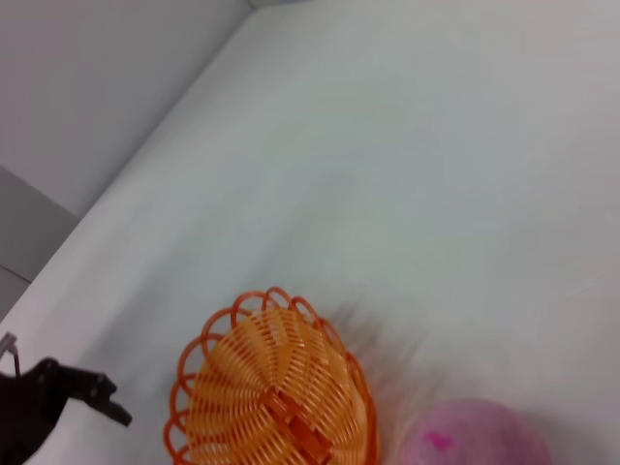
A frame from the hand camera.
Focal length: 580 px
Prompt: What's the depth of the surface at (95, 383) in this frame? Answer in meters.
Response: 0.389

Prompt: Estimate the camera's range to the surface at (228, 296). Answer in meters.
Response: 0.487

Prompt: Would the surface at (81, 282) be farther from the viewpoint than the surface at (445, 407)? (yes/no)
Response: Yes.

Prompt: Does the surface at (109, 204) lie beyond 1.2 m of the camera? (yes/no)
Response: No.

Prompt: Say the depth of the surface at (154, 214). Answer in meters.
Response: 0.673

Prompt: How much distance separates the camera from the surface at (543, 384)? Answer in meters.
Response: 0.283

